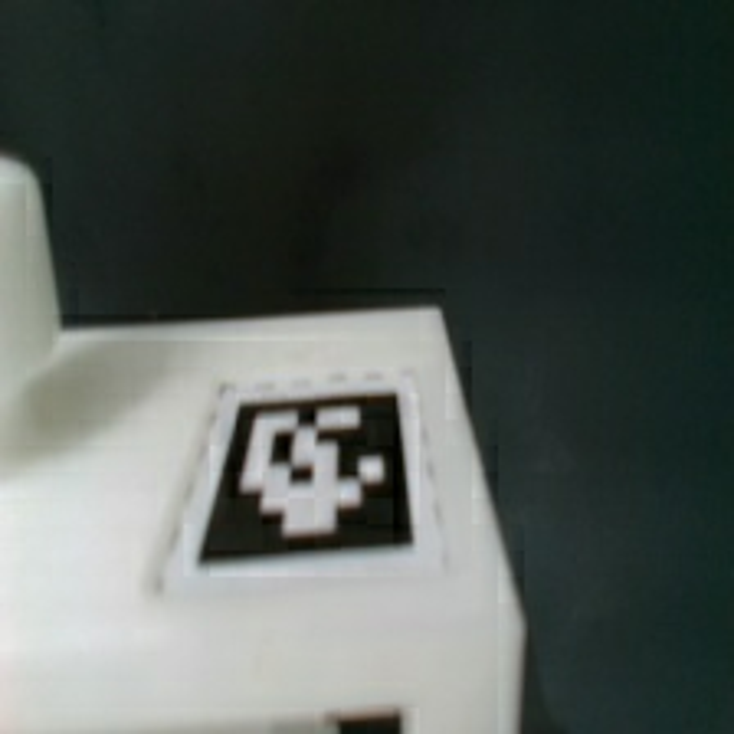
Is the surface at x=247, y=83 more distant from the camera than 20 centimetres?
No
